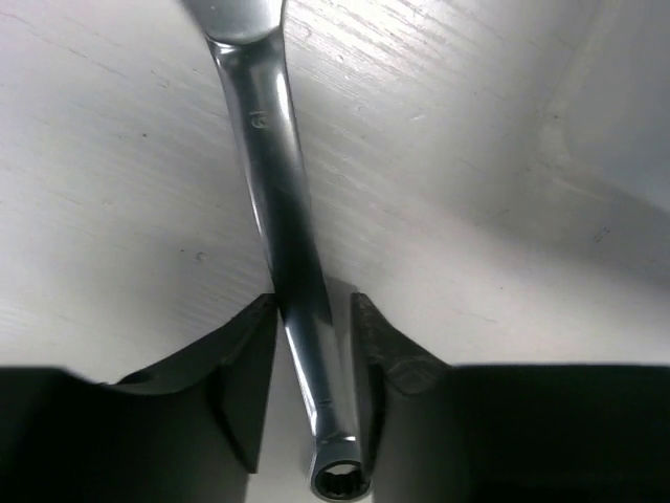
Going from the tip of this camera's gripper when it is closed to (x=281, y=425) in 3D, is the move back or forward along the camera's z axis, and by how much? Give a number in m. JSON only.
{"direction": "forward", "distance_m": 0.026}

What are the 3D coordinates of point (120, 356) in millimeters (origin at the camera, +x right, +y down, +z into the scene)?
(-79, 39, 156)

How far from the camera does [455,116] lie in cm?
12.6

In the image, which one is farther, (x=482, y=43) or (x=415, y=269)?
(x=415, y=269)

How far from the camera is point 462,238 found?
0.472 ft

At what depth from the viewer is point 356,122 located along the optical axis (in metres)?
0.125

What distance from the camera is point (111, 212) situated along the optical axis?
5.20 inches

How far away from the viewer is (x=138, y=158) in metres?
0.126

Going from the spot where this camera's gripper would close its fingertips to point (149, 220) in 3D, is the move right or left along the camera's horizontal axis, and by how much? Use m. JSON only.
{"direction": "left", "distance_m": 0.053}

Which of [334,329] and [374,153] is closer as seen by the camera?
[374,153]

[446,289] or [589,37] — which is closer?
[589,37]

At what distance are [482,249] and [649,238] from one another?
0.063m

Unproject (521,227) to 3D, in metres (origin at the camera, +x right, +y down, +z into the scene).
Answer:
(0.068, -0.010, 0.143)

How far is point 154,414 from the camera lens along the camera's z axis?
0.061m

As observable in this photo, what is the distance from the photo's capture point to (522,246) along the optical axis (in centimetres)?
14.6

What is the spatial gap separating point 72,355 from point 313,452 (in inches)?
4.21

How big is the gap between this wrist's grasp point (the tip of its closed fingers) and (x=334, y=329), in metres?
0.015

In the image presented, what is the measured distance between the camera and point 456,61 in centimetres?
12.0

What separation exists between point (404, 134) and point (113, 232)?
0.100m

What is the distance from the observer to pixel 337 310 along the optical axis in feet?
0.503

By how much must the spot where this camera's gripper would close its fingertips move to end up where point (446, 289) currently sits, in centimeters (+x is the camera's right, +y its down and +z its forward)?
(5.0, -0.4, 0.3)

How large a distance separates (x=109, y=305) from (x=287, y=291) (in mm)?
64

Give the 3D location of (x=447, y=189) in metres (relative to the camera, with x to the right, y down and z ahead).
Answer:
(0.040, -0.022, 0.136)

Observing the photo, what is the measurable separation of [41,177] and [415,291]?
0.425 feet

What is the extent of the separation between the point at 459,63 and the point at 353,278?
76 mm
